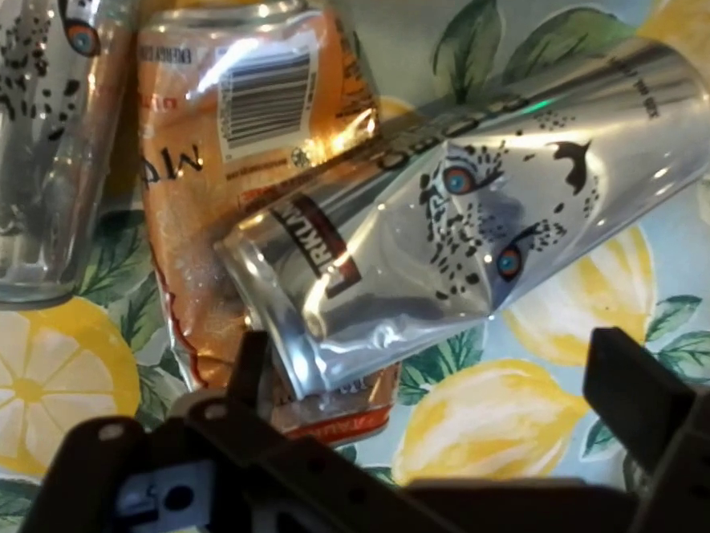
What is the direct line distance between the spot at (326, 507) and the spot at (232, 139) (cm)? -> 11.9 cm or so.
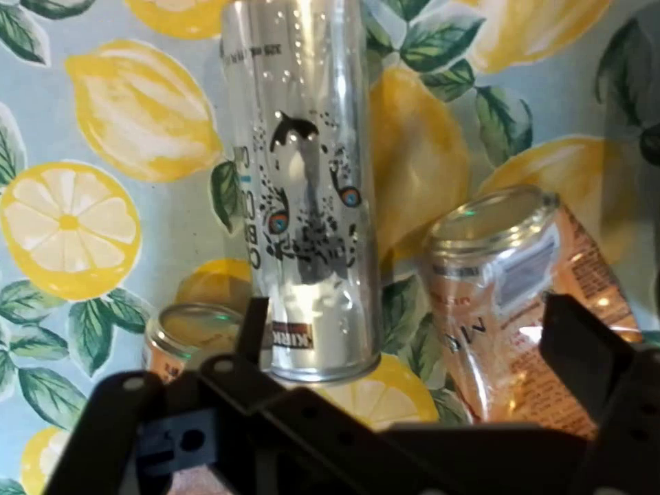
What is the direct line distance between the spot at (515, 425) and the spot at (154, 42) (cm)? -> 22.7 cm or so.
